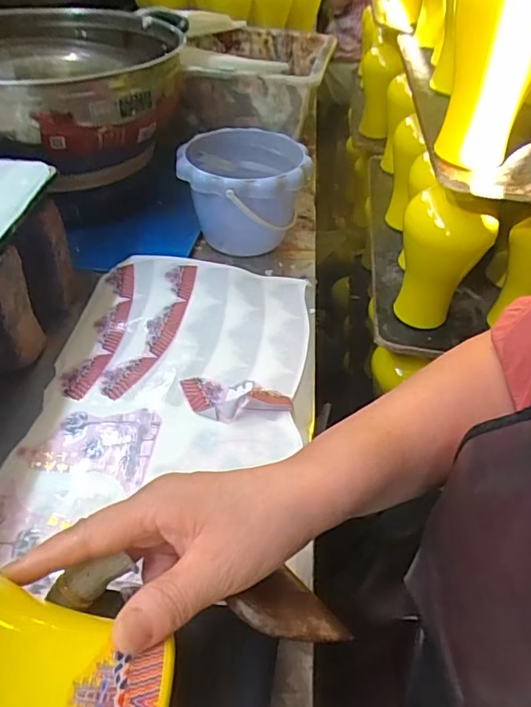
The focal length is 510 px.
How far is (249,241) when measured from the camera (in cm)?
63.2

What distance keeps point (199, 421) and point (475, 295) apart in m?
0.486

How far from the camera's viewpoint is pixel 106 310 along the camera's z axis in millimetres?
562

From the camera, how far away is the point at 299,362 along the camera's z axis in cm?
51.0

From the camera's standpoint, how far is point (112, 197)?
660 mm

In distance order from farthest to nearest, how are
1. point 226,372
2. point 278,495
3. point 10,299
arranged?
point 226,372 → point 10,299 → point 278,495

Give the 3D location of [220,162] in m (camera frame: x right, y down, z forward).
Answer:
(-0.057, -0.244, 0.655)

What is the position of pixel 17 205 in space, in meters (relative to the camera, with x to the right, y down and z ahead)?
(-0.218, -0.130, 0.452)

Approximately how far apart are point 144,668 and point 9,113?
0.513 m

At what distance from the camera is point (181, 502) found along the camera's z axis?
25.5 cm

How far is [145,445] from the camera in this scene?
1.419 ft

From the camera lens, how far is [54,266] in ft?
1.696

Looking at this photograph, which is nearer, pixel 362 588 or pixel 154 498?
pixel 154 498

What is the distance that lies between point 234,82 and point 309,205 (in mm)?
218

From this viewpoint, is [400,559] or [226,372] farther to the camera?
[226,372]

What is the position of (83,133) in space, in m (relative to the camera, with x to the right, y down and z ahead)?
(-0.193, -0.233, 0.542)

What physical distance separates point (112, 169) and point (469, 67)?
403mm

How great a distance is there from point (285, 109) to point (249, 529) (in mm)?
738

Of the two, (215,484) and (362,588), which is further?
(362,588)

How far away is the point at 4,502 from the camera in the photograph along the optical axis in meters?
0.387

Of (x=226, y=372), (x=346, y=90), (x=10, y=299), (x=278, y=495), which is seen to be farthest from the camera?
(x=346, y=90)

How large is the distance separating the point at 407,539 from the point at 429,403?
4.70 inches

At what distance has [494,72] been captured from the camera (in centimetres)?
44.5
